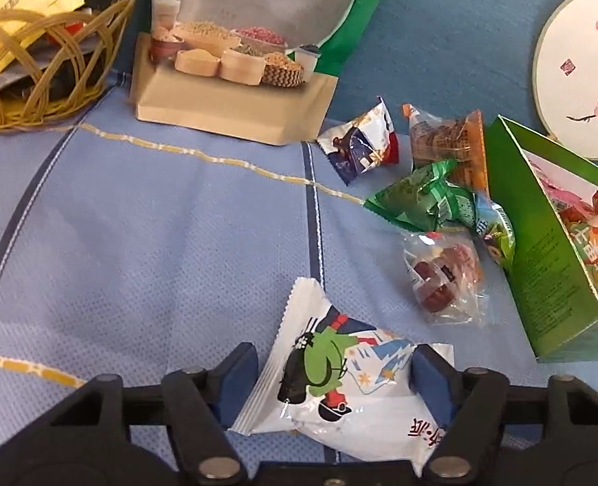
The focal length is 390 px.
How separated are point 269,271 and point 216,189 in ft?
0.197

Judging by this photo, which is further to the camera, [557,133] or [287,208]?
[557,133]

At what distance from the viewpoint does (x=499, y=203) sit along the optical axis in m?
0.286

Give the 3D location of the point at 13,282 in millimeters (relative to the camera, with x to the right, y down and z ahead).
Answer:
(-125, 15, 136)

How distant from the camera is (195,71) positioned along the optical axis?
21.9cm

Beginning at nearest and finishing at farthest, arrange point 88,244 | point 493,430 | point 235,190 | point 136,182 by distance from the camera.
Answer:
point 493,430 → point 88,244 → point 136,182 → point 235,190

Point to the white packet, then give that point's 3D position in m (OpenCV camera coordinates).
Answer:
[335,383], at (0.012, 0.050, 0.134)

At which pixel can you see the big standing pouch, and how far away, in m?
(266, 16), 0.211 m

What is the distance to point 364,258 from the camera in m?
0.226

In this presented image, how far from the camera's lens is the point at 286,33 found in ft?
0.726

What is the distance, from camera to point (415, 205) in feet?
0.763

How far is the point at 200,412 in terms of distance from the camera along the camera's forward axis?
7.9 centimetres

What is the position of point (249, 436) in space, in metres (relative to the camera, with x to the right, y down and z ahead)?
(-0.020, 0.072, 0.132)

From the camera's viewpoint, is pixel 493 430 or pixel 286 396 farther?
pixel 286 396

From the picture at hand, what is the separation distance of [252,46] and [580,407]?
9.36 inches

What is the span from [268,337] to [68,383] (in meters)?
0.089

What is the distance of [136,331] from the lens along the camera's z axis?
149mm

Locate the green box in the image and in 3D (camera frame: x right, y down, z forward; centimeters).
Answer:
(555,279), at (16.7, 2.2, 21.6)

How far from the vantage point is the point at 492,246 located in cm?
25.1

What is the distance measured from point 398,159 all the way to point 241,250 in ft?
0.549
